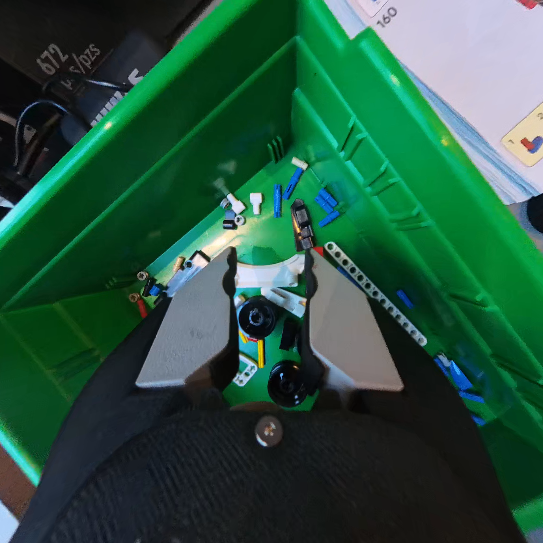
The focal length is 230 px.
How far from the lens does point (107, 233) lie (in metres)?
0.12

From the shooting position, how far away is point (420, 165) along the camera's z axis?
0.267 feet

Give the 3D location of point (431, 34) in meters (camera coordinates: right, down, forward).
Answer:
(0.103, -0.153, 0.147)

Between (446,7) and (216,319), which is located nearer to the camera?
(216,319)

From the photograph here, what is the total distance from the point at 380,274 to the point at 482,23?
0.17m

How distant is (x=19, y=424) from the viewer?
10.4 centimetres

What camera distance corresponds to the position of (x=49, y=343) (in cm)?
13.1

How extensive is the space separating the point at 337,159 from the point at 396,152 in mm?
44

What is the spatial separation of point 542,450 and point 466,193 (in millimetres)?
187

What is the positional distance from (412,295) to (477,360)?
0.167 ft

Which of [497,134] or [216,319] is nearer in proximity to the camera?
[216,319]

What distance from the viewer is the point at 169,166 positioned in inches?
4.35

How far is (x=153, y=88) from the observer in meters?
0.08

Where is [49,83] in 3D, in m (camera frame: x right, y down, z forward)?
(-0.109, -0.092, 0.112)

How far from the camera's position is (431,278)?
123mm

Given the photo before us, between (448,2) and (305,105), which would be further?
(448,2)

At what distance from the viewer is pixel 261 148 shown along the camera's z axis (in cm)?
14.6

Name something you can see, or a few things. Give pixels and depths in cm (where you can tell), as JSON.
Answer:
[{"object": "black wheel hub", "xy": [257, 318], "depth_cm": 17.5}, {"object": "long white holed beam", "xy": [376, 293]}, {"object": "green bin", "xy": [176, 147], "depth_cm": 10.3}, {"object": "black box", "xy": [58, 43], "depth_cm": 12.9}]
